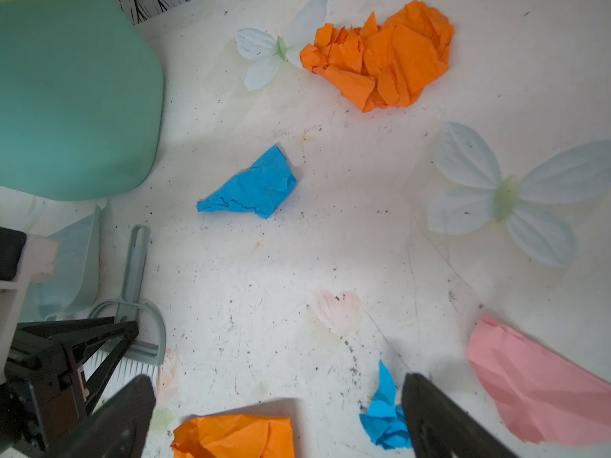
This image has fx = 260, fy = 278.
Find the depth of the pink scrap at <553, 389>.
A: 260 mm
B: 103 mm
C: 65 mm
D: 164 mm
D
Find the depth of the orange scrap at <236, 436>.
A: 795 mm
B: 1637 mm
C: 386 mm
D: 187 mm
D
Find the depth of the small blue scrap at <385, 415>.
A: 164 mm
B: 18 mm
C: 78 mm
D: 37 mm
A
Find the depth of pixel <319, 347>.
A: 392 mm
B: 199 mm
C: 141 mm
D: 279 mm
B
Find the depth of pixel <178, 86>.
A: 549 mm
B: 302 mm
B
Find the depth of pixel <226, 240>.
A: 117 mm
B: 239 mm
B
Give me the depth of pixel <557, 265>.
A: 180 mm
B: 338 mm
C: 96 mm
D: 51 mm
A
